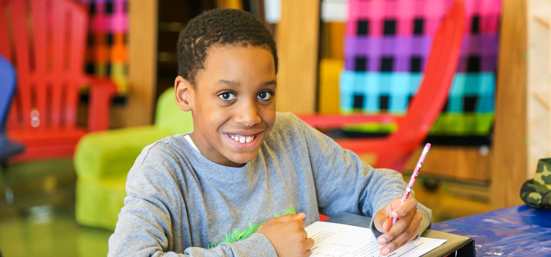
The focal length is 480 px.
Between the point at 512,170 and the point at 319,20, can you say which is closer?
the point at 512,170

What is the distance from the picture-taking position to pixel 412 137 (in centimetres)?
189

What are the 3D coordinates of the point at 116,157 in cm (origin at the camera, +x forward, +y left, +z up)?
(223, 74, -14)

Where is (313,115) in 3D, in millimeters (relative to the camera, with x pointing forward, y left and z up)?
(2033, -161, 54)

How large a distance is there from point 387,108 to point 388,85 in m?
0.11

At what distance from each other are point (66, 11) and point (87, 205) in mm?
1579

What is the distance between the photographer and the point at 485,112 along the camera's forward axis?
219cm

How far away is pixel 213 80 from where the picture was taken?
0.75m

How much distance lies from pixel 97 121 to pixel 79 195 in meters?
0.80

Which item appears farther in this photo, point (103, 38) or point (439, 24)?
point (103, 38)

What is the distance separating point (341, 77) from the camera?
7.95 ft

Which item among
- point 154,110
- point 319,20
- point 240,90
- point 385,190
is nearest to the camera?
point 240,90

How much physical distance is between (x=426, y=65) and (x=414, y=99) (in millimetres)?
198

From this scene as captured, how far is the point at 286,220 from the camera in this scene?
73 cm

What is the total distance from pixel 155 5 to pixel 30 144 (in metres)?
1.40

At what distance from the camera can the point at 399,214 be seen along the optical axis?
2.32ft

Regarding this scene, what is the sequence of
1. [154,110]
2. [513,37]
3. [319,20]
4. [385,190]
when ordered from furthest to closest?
1. [154,110]
2. [319,20]
3. [513,37]
4. [385,190]

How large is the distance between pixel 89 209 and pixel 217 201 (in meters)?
1.64

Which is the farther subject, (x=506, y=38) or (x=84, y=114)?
(x=84, y=114)

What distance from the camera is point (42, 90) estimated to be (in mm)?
3100

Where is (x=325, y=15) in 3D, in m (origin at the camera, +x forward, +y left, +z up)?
(2.54, -0.26, 0.60)

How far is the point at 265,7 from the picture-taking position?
3547mm

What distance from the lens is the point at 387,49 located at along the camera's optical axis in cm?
234
